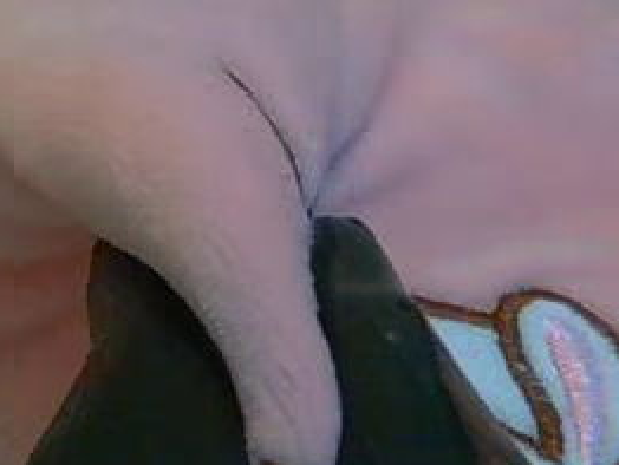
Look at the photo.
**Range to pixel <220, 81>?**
8.2 centimeters

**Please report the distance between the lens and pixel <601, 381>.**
10.8 centimeters

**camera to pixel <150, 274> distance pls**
7.1 centimeters

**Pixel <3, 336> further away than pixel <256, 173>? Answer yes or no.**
yes

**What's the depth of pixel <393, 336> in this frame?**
7.1 centimeters

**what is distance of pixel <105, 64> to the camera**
8.1 centimeters

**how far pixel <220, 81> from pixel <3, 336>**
4.7 centimeters

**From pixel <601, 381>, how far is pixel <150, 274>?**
5.9 centimeters

